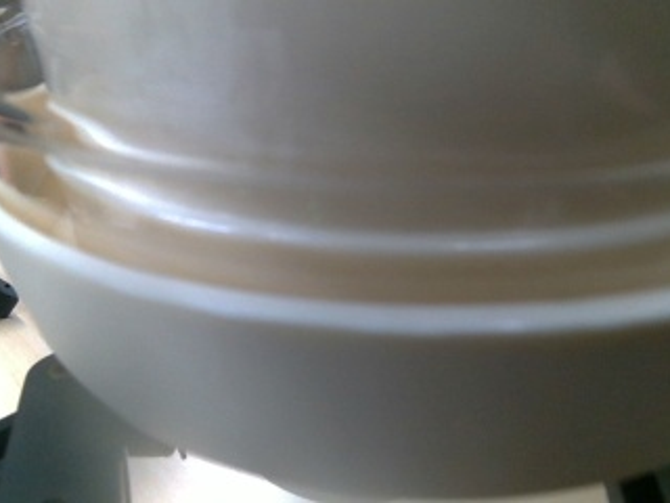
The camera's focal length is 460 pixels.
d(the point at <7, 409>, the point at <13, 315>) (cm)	8.8
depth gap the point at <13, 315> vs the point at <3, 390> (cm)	5.4
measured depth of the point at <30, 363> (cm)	25.6
